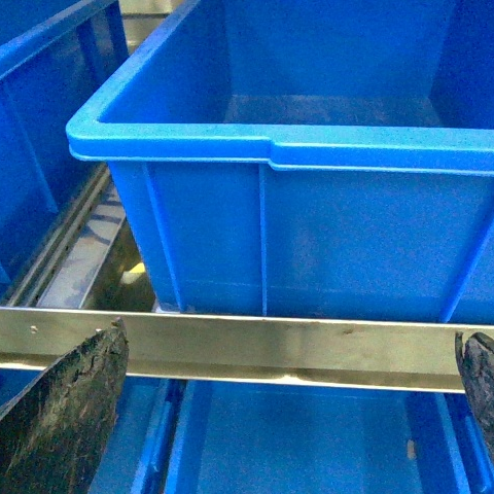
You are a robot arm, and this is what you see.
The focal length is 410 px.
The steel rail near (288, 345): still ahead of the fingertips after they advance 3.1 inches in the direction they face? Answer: Yes
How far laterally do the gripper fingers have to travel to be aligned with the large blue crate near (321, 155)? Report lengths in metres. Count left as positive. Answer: -0.023
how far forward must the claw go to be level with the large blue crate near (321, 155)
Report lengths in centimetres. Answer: 12.2
